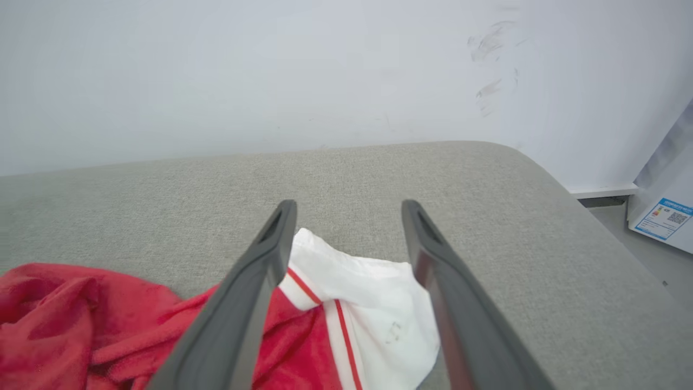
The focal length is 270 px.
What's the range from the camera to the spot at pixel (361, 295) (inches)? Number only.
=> 8.0
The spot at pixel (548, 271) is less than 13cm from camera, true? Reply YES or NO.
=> NO
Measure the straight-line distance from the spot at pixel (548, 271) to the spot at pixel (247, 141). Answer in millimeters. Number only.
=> 566
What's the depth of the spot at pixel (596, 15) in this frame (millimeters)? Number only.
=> 455
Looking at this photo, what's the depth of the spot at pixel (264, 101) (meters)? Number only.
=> 0.534
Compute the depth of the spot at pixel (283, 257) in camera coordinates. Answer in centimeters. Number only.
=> 8.8
